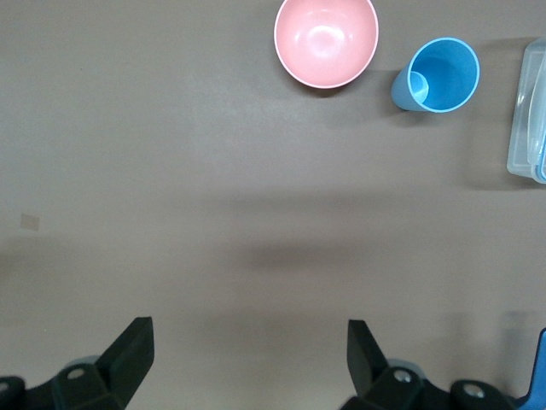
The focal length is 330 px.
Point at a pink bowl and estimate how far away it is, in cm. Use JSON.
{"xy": [325, 38], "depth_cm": 46.0}
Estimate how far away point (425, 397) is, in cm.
9.9
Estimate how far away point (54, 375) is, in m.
0.59
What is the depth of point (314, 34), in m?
0.46
